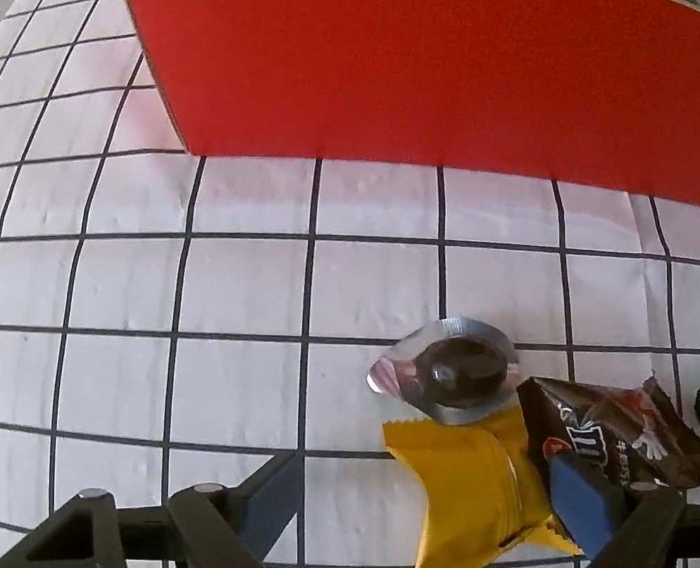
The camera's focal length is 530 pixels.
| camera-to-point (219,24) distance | 129 mm |
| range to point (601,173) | 184 mm |
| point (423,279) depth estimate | 182 mm |
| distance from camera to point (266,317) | 178 mm |
